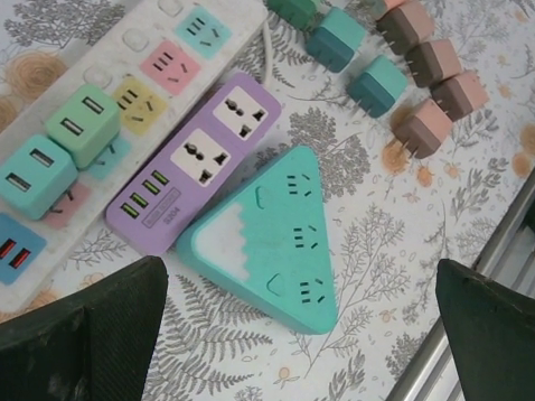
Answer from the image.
Is there more horizontal room between the teal cube plug at (30, 176) and the left edge of the photo than between it and the right edge? No
Is the teal cube plug at (30, 176) lost if only the left half of the frame is kept? No
Which piece, right or left, would the purple strip at (194, 160) land in if the picture were sliced top to bottom at a point between the purple strip at (194, 160) and the light green plug at (82, 124)? Right
Pick the item nearer the photo's right edge: the light green plug at (82, 124) or the teal triangular strip at (279, 238)? The teal triangular strip
Suppose the teal triangular strip at (279, 238) is centered in the frame; which way should the camera turn to center the purple strip at (194, 160) instead, left or right? Left
